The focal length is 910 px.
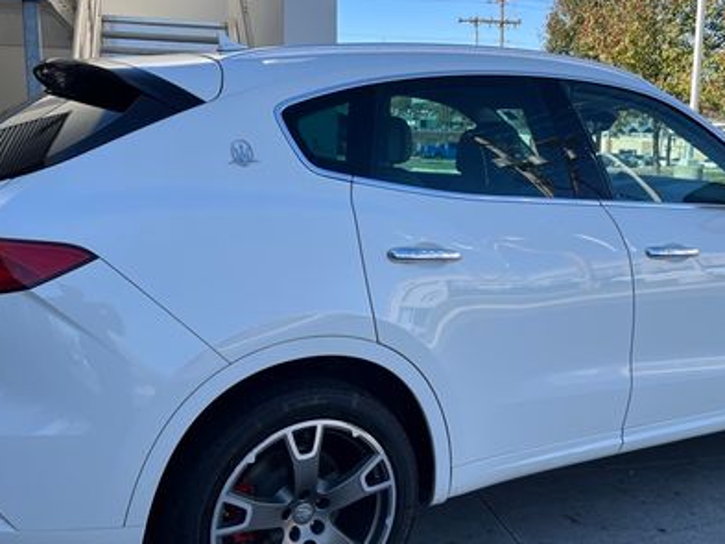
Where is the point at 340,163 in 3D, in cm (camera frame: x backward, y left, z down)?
(-279, 7, -33)

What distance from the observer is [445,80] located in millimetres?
3130

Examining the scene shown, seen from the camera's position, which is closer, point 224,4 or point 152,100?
point 152,100

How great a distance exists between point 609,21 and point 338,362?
21.5 metres

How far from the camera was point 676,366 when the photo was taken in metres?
3.36

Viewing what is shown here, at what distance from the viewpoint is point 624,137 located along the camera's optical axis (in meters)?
3.52

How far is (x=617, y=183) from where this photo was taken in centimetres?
333

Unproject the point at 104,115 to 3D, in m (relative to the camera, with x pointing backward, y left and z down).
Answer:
(-2.64, 0.73, -0.44)

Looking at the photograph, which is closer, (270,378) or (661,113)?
(270,378)

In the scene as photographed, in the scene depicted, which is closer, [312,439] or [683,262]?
[312,439]

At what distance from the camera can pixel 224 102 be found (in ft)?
8.80

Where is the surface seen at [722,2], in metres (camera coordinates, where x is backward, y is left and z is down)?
(-20.67, -8.41, -6.31)

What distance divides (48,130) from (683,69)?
65.9 ft

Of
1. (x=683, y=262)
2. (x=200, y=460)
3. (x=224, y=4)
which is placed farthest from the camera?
(x=224, y=4)

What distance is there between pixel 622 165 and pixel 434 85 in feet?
2.80

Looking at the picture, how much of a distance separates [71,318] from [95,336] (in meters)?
0.07

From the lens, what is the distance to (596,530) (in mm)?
3535

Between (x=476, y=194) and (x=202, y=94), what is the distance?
36.8 inches

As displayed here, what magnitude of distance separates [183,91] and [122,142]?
0.85 ft

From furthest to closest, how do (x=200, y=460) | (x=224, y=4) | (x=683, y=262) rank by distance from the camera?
1. (x=224, y=4)
2. (x=683, y=262)
3. (x=200, y=460)

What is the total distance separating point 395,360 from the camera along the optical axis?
9.01ft

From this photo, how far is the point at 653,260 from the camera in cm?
321

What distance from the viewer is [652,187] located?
3.46 metres
